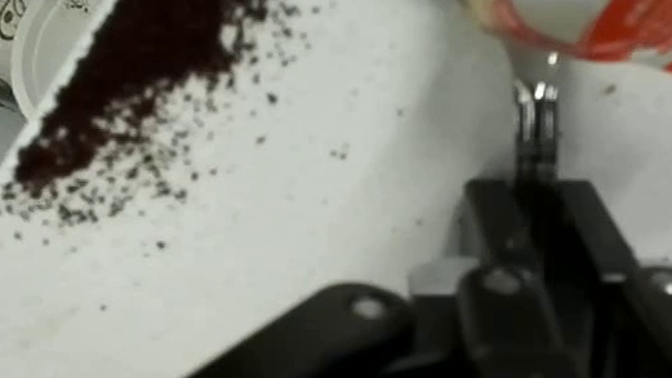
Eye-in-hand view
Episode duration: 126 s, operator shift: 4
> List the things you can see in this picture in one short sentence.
There is a black gripper, a pile of dark reddish-brown grounds or powder, a white surface, part of a red and white item, and part of a pale round object.
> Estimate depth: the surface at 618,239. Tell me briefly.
In camera coordinates, the surface at 618,239 has a depth of 14.3 cm.
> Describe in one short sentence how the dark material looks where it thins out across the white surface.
It breaks up into scattered dark specks and small crumbs.
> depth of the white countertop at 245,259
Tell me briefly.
The white countertop at 245,259 lies at roughly 17.3 cm from the camera.
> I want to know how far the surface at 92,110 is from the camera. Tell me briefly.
The distance between the lens and the surface at 92,110 is 16.0 cm.
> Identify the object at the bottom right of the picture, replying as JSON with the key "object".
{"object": "black robotic gripper"}
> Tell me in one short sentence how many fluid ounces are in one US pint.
One US pint contains 16 US fluid ounces.
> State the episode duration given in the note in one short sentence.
The episode duration is 126 s.
